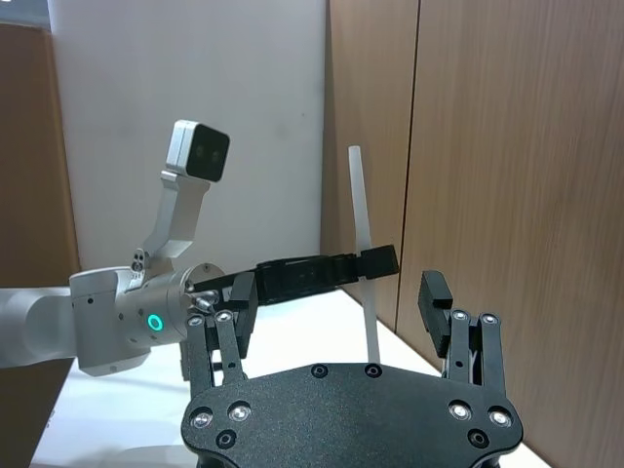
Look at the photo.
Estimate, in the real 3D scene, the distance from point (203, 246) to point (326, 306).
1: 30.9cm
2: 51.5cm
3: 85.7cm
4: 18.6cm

1

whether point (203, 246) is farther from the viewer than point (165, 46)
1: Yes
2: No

1

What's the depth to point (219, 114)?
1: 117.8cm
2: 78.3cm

2

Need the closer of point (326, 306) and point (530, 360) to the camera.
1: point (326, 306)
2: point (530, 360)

2

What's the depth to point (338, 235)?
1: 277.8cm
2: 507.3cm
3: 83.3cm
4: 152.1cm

3

